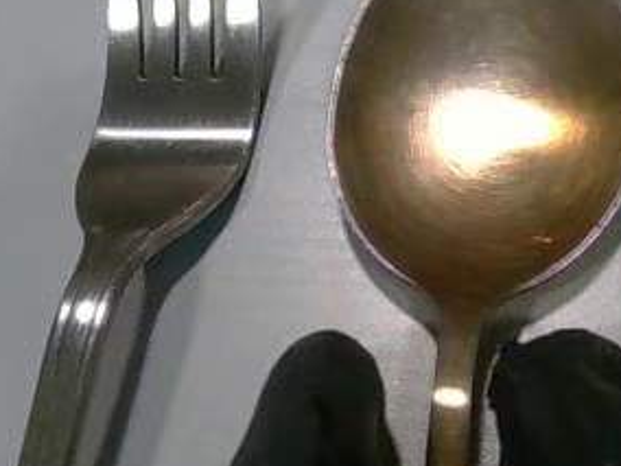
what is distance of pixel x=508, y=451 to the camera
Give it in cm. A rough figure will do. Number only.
8

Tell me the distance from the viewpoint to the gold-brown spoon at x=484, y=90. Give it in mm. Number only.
111

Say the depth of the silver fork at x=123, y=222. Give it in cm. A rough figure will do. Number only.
12

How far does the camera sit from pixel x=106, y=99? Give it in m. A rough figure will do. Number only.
0.13

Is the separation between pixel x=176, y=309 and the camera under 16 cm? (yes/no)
Yes

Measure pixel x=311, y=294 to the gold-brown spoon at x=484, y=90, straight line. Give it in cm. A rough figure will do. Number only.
3

